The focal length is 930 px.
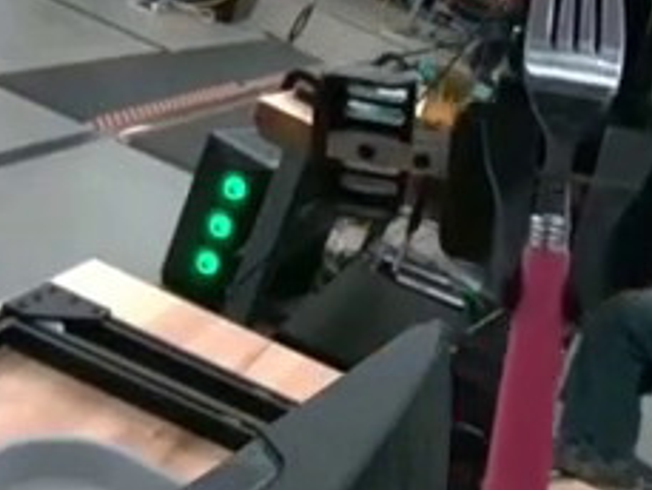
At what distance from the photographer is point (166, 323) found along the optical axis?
87.1 centimetres

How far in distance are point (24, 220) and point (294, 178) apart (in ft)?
4.06

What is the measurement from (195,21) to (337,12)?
34.12 inches

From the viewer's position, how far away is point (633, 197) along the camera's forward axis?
340 mm

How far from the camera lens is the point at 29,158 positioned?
3.25m

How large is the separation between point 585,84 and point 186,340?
0.60 m

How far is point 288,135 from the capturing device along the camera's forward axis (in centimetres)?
175.6

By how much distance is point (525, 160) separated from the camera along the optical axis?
33.4cm

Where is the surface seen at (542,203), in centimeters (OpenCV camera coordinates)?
(7.7, -1.5, 32.3)

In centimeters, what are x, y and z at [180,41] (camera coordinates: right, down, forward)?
(-71.1, -104.8, 501.3)

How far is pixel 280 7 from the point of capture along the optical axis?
5928mm

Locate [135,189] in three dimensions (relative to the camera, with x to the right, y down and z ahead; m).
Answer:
(-0.599, -0.186, 3.268)

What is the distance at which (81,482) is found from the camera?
2.185 feet

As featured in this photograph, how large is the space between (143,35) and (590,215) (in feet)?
15.62

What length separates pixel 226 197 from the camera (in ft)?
8.12

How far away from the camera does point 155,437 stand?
73.6cm
